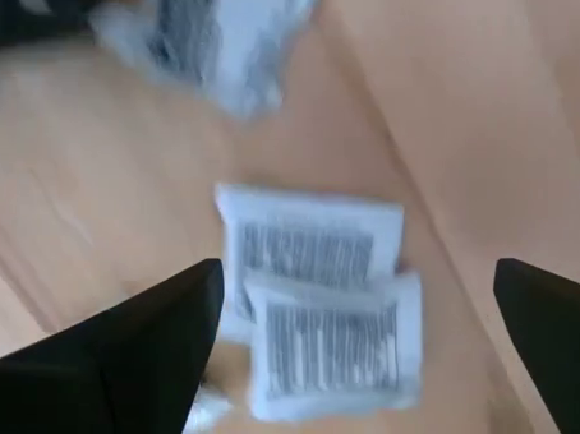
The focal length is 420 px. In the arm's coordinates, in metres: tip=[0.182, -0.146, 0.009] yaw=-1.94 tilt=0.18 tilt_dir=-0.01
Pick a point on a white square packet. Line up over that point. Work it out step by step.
White square packet: pixel (336, 338)
Where the gripper would land: (363, 258)
Offset right in the picture ≈ -0.009 m
Offset up in the picture ≈ -0.027 m
Picture right, in the arm's axes = (cos(yaw), sin(yaw)) = (cos(-1.94), sin(-1.94)) = (-0.361, -0.933)
Picture up, in the arm's axes = (-sin(yaw), cos(yaw)) = (0.933, -0.361)
Move = offset right × picture right + offset up × picture up = -0.009 × (-0.361, -0.933) + (-0.027) × (0.933, -0.361) = (-0.022, 0.018) m
Target = tip + move = (0.182, -0.146) + (-0.022, 0.018) = (0.160, -0.128) m
Distance to move = √((-0.022)² + 0.018²) = 0.028 m
Lined up before the move (within 0.02 m)? 0.028 ≥ 0.02, so no
